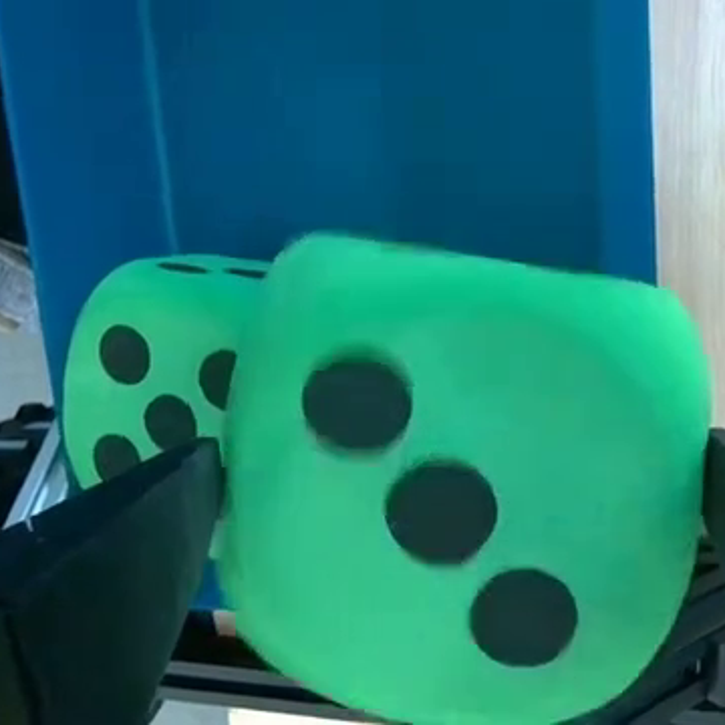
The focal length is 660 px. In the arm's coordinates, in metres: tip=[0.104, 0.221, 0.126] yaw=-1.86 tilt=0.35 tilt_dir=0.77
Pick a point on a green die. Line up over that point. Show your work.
Green die: pixel (476, 506)
Spot straight below the gripper: (472, 470)
Offset right in the image: about 0.003 m
Offset up in the image: about -0.001 m
Image right, in the arm's axes = (cos(yaw), sin(yaw)) = (cos(-1.86), sin(-1.86)) = (-0.285, -0.958)
Image up, in the arm's axes = (-sin(yaw), cos(yaw)) = (0.958, -0.285)
Move = offset right * image right + offset up * image up = 0.003 * (-0.285, -0.958) + (-0.001) * (0.958, -0.285) = (-0.002, -0.003) m
New position = tip + move = (0.104, 0.221) + (-0.002, -0.003) = (0.102, 0.218) m
Length of the move = sqrt((-0.002)^2 + (-0.003)^2) = 0.004 m
Lined up before the move (within 0.02 m)? 0.004 < 0.02, so yes
